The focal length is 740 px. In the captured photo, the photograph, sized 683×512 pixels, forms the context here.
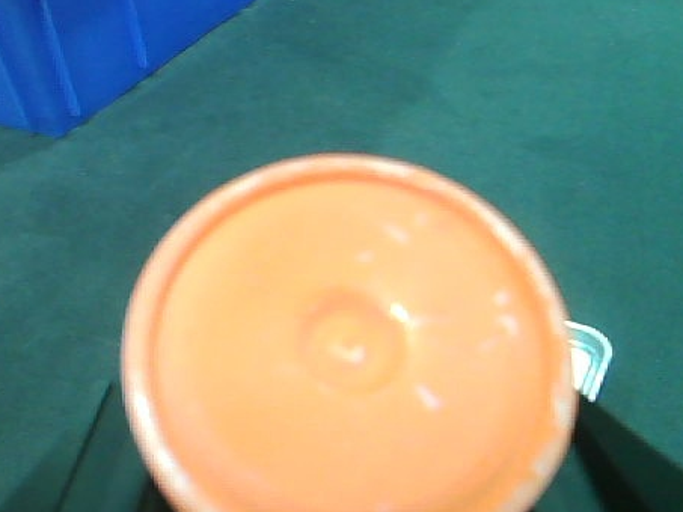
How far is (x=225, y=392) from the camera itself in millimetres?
78

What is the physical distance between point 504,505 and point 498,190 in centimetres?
50.9

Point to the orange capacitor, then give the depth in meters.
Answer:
[349, 371], 0.082 meters

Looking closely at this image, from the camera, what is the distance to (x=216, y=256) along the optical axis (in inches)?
3.35

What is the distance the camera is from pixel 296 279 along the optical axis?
8.5cm

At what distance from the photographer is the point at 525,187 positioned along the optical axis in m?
0.567

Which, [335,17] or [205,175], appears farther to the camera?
[335,17]

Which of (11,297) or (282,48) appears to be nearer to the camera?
(11,297)

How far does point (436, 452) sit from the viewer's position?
0.254 ft

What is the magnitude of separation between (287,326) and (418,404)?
0.017 meters

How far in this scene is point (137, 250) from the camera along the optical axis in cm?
54.1

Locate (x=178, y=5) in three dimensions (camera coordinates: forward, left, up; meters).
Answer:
(0.740, 0.165, 0.254)

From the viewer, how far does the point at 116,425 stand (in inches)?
3.49

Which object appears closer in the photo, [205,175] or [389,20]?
[205,175]

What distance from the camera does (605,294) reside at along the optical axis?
47.2 cm

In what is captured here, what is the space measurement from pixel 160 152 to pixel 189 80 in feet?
0.442

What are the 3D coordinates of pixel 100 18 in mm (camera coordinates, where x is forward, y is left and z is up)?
(648, 214, 211)
